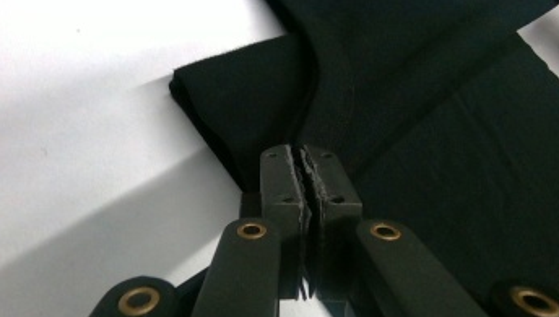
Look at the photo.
> Is the camera more than 8.1 cm away from the spot at pixel (161,121)?
yes
> Report the depth value at the spot at pixel (558,233). Give it in centimeters. Answer in a sentence.
That's 24.7 cm.
> Is the spot at pixel (527,54) at less than 20 cm from the camera?
no
> In this picture, how far from the camera is the spot at pixel (265,93)? Give it in centimeters. Tell me briefly.
Estimated at 16.9 cm.
> Can you tell how far the spot at pixel (446,138) is from the camera? Give it in centimeters. Answer in a sentence.
It's 22.9 cm away.
> Report the depth value at the spot at pixel (504,93). Give it in centimeters. Answer in a sentence.
It's about 29.1 cm away.
